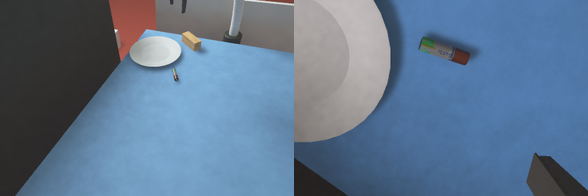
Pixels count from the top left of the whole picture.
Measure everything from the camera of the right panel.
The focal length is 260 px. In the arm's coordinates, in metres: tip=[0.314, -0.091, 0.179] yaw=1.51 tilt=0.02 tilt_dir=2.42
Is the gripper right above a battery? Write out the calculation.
Battery: at (444, 50)
Spot straight below the gripper: (400, 25)
Error right in the image ≈ 0.055 m
Error up in the image ≈ -0.027 m
Image right, in the arm's axes = (cos(yaw), sin(yaw)) = (cos(1.51), sin(1.51)) = (0.061, 0.998)
Image up, in the arm's axes = (-sin(yaw), cos(yaw)) = (-0.998, 0.061)
Move = error right * image right + error up * image up = 0.055 * (0.061, 0.998) + (-0.027) * (-0.998, 0.061) = (0.030, 0.053) m
Target = tip + move = (0.314, -0.091) + (0.030, 0.053) = (0.344, -0.038) m
Length of the move = sqrt(0.030^2 + 0.053^2) = 0.061 m
Lined up (within 0.02 m)? 0.061 >= 0.02, so no
